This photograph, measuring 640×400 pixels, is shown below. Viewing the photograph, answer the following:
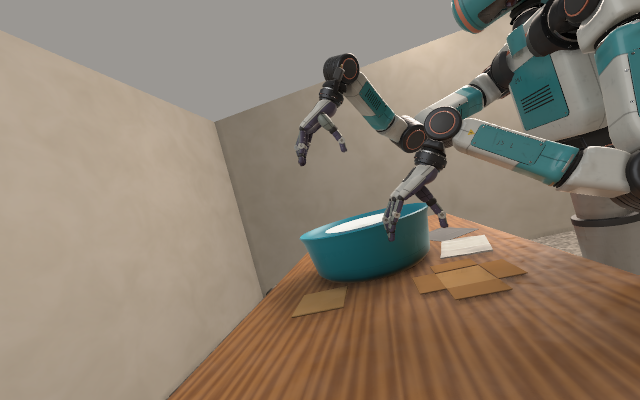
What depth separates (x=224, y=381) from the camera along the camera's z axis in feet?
1.47

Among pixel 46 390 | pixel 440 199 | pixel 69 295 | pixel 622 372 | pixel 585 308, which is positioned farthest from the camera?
pixel 440 199

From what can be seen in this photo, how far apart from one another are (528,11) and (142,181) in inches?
97.51

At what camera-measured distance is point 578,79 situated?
0.55 m

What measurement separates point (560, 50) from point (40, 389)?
2.30 m

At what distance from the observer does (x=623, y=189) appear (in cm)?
39.1

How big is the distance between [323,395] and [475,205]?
10.437 feet

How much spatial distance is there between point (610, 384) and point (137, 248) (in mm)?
2339

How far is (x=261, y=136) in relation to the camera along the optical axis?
3420 mm

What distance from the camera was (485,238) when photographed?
804 mm

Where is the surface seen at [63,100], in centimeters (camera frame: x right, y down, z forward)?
(-166.7, -64.7, 171.0)

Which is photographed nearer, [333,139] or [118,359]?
[118,359]

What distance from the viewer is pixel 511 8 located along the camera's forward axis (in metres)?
0.65

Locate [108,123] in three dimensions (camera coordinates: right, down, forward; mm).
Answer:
(-1594, -576, 1982)

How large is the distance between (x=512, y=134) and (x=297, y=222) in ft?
9.88

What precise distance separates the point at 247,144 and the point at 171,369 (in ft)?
8.20

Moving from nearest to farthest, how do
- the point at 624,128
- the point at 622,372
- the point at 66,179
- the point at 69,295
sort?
the point at 622,372 < the point at 624,128 < the point at 69,295 < the point at 66,179

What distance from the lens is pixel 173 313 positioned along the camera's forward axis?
6.821ft

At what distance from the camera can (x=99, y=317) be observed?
5.145ft

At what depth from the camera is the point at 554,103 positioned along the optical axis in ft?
1.99

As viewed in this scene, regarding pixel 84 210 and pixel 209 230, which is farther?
pixel 209 230

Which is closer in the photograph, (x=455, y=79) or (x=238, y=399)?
(x=238, y=399)

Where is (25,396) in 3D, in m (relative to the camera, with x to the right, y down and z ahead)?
(-1.335, 0.891, 1.192)
